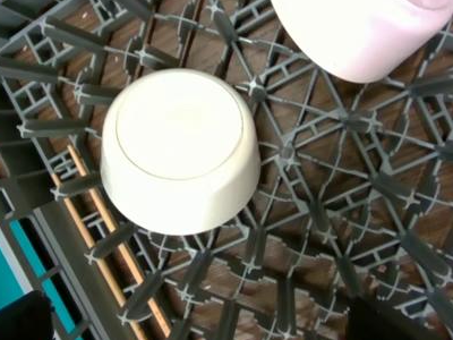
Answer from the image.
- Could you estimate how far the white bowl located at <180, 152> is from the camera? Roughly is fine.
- 0.22 metres
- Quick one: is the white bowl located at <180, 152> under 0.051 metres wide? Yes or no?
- no
